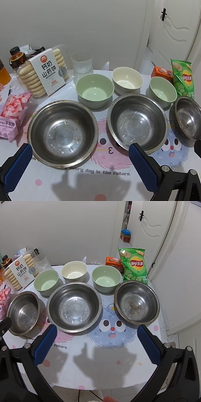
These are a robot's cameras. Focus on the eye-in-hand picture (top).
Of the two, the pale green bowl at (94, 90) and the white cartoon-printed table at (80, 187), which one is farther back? I'd go with the pale green bowl.
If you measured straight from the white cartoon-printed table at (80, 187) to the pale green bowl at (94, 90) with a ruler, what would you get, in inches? Approximately 12.4 inches.
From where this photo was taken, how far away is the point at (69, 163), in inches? The camera is 8.6 inches from the point at (69, 163).
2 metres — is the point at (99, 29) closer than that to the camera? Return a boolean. true
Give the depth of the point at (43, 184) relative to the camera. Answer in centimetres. Estimated at 21.8 centimetres.
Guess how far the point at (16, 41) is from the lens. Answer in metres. I'd say 0.826 metres.
